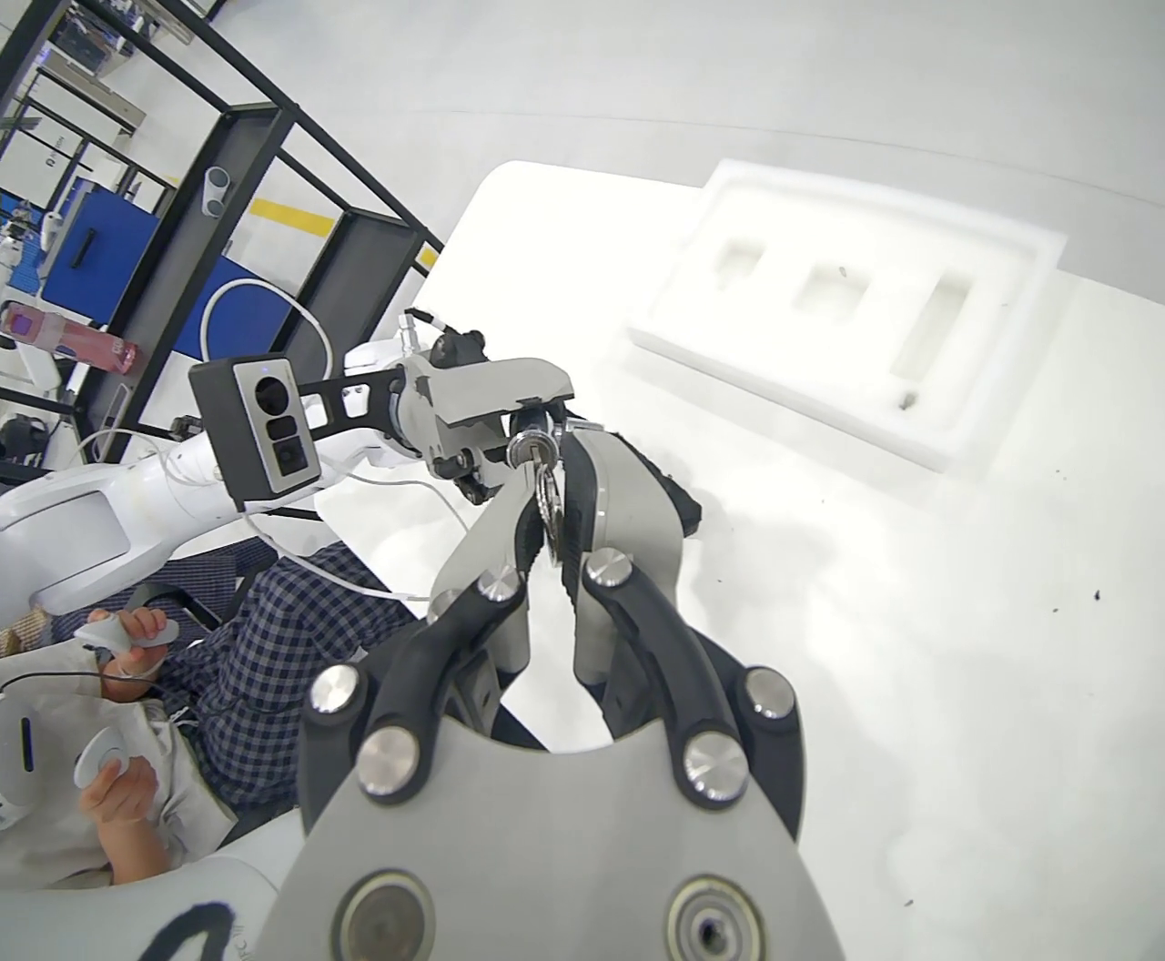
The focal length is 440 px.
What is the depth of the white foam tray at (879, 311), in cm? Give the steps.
Real size ≈ 30.1 cm
Edges: (694, 224), (1014, 359)
Apparent size = sqrt((1014 - 694)^2 + (359 - 224)^2) = 347 px
Depth = focal length * real size / apparent size = 440 * 30.1 / 347 = 38.2 cm
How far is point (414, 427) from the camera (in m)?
0.250
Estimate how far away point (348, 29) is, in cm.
239.6
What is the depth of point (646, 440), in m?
0.453
